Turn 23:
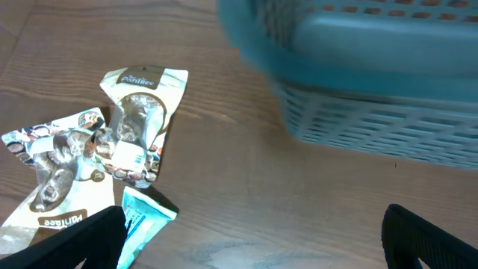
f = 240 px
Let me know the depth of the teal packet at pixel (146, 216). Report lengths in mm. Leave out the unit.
351
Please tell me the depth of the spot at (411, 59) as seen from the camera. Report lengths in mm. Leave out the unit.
387
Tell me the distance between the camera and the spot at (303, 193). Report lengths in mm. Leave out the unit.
372
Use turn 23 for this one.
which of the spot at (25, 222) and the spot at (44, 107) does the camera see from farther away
spot at (44, 107)
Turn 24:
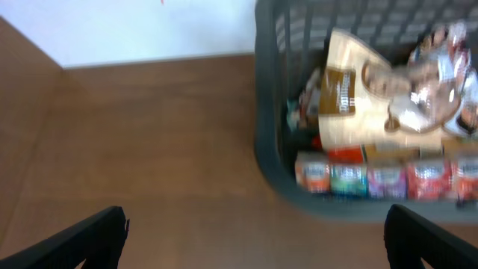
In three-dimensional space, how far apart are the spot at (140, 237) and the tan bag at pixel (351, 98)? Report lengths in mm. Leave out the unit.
454
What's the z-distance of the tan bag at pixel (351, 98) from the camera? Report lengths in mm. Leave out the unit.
374
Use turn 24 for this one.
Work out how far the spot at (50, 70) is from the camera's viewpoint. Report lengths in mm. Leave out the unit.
632
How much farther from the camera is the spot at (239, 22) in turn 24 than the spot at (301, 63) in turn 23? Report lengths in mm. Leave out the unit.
397
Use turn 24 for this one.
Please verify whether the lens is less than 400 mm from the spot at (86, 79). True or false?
False
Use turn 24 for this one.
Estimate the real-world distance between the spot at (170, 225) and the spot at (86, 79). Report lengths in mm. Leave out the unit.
456
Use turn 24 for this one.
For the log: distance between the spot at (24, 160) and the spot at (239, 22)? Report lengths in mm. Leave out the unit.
583
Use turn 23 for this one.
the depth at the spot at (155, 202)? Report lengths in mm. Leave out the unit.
370
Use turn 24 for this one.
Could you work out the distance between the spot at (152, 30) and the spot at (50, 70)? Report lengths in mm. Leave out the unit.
321
